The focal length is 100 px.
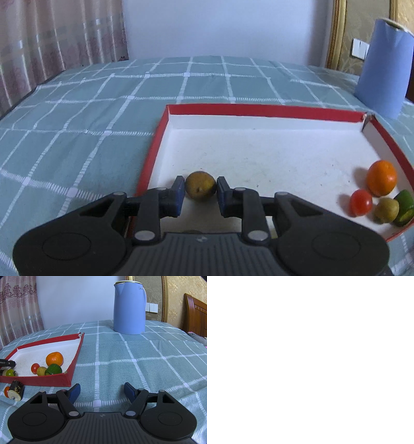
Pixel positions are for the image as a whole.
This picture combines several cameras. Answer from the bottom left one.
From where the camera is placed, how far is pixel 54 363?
17.8 centimetres

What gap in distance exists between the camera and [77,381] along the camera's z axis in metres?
0.176

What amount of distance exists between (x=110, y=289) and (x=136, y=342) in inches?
32.24

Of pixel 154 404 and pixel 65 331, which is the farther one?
pixel 65 331

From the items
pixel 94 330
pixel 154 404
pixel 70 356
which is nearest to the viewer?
pixel 154 404

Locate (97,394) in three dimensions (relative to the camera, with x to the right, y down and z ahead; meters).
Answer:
(-0.008, 0.052, 0.150)

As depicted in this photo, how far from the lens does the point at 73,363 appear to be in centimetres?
17.9

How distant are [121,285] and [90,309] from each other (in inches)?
29.88

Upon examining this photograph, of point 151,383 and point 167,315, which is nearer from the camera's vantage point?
point 151,383

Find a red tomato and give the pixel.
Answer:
(6,391)

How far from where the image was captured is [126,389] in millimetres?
124

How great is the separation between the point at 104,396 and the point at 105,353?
132 millimetres

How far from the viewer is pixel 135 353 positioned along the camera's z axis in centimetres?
24.1

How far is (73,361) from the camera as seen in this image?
0.175 meters

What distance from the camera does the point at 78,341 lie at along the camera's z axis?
11.79 inches

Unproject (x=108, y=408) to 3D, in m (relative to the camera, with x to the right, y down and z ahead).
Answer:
(0.008, 0.066, 0.125)

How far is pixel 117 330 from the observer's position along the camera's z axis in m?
0.385

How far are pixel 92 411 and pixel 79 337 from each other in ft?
0.766
